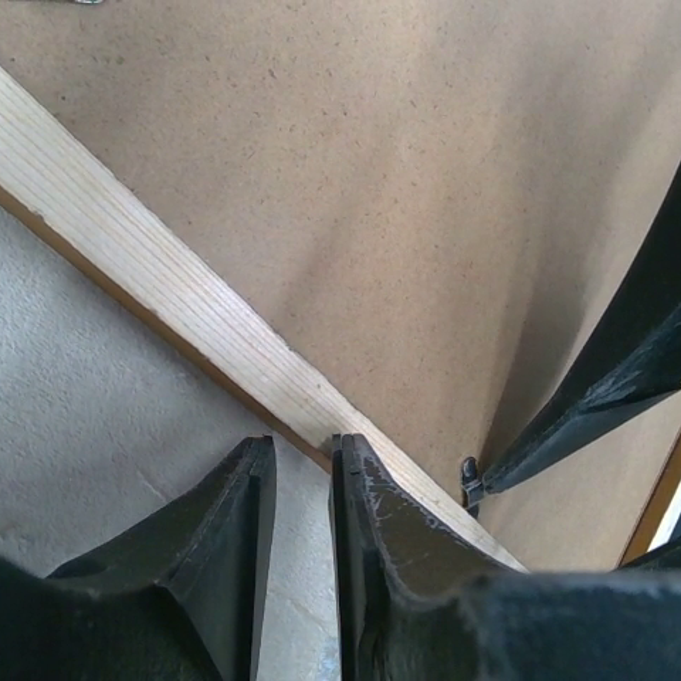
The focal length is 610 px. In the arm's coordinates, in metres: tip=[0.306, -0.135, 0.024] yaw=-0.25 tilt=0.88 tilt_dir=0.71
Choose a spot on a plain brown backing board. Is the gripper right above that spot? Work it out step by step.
Plain brown backing board: pixel (405, 156)
Going straight down, the gripper lands at: (304, 449)
Gap right in the picture: about 0.035 m
Gap up in the picture: about 0.072 m
Picture right, in the arm's axes = (cos(yaw), sin(yaw)) = (cos(-0.25), sin(-0.25)) = (0.969, -0.247)
Picture up, in the arm's axes = (-sin(yaw), cos(yaw)) = (0.247, 0.969)
Move = gap right * picture right + gap up * picture up = 0.035 * (0.969, -0.247) + 0.072 * (0.247, 0.969) = (0.052, 0.061) m
Goal = tip + move = (0.306, -0.135) + (0.052, 0.061) = (0.358, -0.074) m
Length of the move = sqrt(0.052^2 + 0.061^2) = 0.080 m
Lined up (within 0.02 m)? 0.080 >= 0.02, so no
